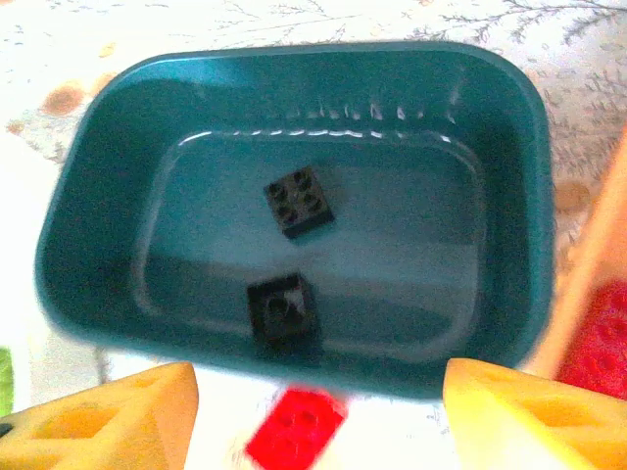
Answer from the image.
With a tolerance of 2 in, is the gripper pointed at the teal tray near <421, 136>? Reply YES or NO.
NO.
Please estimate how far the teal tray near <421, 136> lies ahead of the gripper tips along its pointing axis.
16.7 cm.
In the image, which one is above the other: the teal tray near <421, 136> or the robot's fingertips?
The teal tray near <421, 136>.
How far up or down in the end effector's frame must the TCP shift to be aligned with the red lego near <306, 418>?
8.9 cm down.
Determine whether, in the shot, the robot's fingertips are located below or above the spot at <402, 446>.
Above.
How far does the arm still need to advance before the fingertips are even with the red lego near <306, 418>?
6.2 cm.
